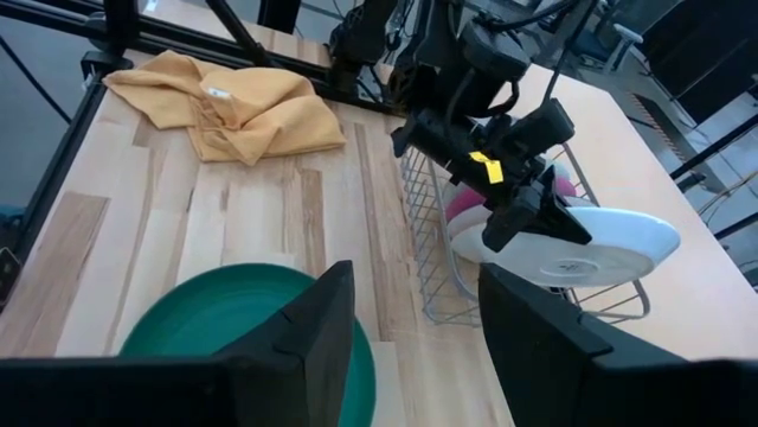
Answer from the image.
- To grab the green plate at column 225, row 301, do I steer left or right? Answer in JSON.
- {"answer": "left"}
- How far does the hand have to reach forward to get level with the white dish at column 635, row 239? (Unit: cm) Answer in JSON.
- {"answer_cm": 26.0}
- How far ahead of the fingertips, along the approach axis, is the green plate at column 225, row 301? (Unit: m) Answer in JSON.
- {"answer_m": 0.275}
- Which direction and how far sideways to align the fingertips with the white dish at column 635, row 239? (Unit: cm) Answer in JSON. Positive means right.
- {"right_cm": 24.2}
